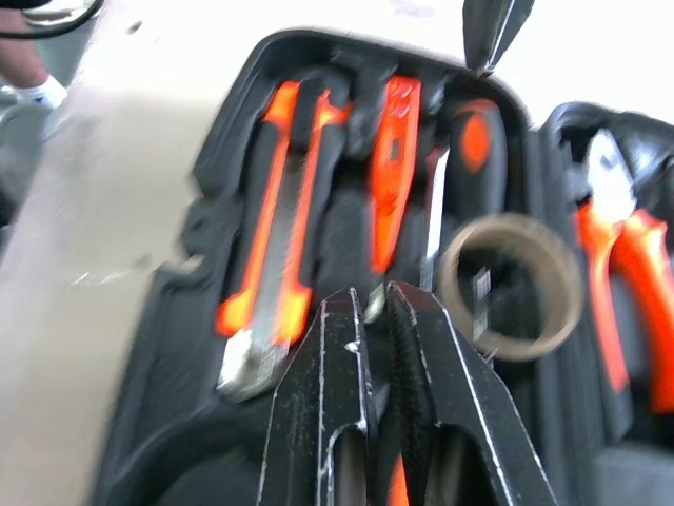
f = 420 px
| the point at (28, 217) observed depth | 0.166 meters |
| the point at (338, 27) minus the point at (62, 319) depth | 0.085 meters |
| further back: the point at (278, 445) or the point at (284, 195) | the point at (284, 195) |
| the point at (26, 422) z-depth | 0.136 meters |
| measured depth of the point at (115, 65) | 0.205 meters |
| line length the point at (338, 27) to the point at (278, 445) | 0.237 meters |
